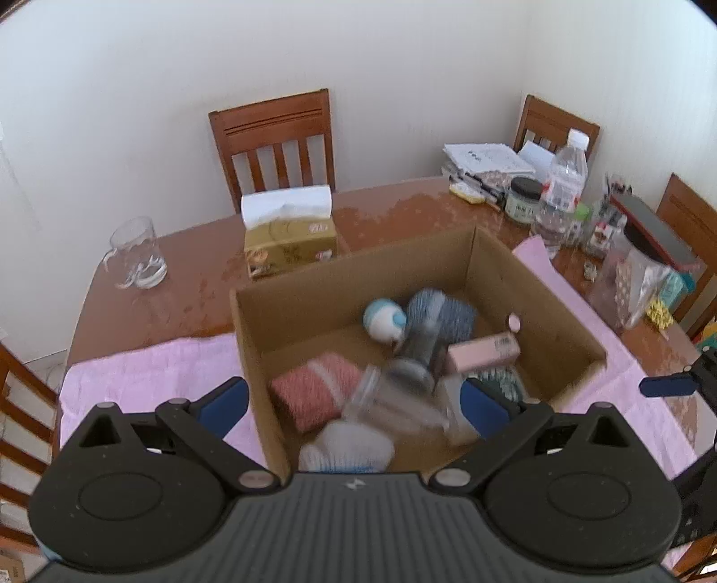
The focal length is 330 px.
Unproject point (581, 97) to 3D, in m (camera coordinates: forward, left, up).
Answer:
(0.860, -0.848, 0.769)

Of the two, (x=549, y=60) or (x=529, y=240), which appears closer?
(x=529, y=240)

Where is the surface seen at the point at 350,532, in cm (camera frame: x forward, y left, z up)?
(4.5, 0.1, -3.8)

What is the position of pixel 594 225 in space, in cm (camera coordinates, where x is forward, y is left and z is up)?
(46.7, -42.1, 13.4)

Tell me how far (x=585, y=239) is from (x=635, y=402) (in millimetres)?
321

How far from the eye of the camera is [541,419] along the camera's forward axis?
79 mm

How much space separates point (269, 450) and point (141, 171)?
1069 mm

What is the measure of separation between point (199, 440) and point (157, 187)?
44.85 inches

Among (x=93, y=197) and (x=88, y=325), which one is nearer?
(x=88, y=325)

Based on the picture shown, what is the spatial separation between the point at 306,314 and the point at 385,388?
0.12 metres

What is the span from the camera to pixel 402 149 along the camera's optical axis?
46.05 inches

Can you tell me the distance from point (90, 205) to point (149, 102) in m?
0.41

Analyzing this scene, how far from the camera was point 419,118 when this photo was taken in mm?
1102

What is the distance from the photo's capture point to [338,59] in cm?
86.8

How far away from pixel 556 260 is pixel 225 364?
529mm

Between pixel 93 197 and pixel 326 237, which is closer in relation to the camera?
pixel 326 237

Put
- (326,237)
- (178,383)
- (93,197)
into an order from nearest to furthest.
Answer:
(178,383)
(326,237)
(93,197)

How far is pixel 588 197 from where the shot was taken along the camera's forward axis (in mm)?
1012

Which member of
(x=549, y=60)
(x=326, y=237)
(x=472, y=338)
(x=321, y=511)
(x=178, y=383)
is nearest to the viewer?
(x=321, y=511)

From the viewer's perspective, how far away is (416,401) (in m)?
0.29

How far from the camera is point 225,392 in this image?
0.11 metres

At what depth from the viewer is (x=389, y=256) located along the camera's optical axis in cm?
34.9

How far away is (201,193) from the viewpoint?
3.314 ft
